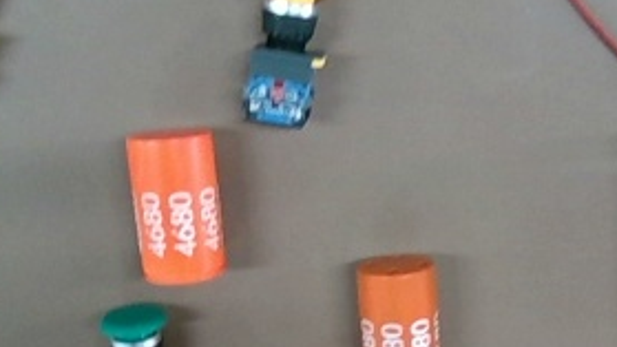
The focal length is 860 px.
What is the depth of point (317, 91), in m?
0.487
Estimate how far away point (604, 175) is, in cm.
50.4
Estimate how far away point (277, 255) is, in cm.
51.4
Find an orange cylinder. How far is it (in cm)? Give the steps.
Pixel: (173, 162)
Edge pixels: (168, 132), (185, 281)
Apparent span = sqrt((185 - 168)**2 + (281 - 132)**2) = 150 px
Actual span ~ 8.1 cm
Distance = focal length * actual span / apparent span = 860 * 8.1 / 150 = 46.4 cm
